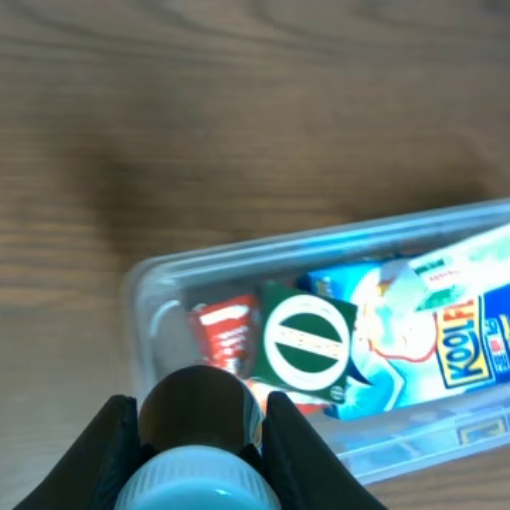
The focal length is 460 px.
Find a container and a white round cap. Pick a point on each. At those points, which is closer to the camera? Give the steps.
Container: at (391, 444), depth ≈ 29.7 cm
White round cap: at (197, 476), depth ≈ 6.7 cm
Compare the depths: 6.7 < 29.7
Closer to the camera: white round cap
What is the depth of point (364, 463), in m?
0.291
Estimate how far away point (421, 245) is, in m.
0.323
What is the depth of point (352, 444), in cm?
30.3
